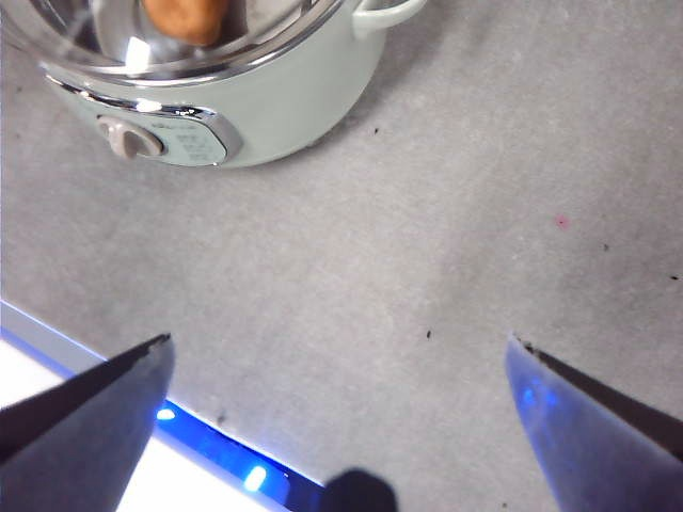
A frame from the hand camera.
[INFO] the pot seen at [289, 107] vs the potato seen at [187, 16] nearest fingers: the pot
